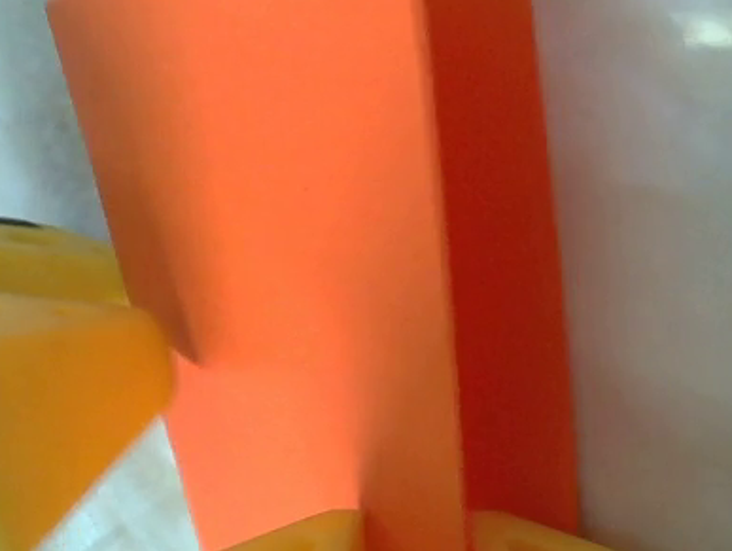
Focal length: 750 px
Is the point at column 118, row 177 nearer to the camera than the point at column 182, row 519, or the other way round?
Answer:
The point at column 118, row 177.
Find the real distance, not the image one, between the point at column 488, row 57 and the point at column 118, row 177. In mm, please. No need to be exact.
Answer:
72 mm.
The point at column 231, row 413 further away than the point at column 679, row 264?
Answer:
Yep.
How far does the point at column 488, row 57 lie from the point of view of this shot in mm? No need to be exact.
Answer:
74 mm.
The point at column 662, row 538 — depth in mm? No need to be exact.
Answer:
76 mm.
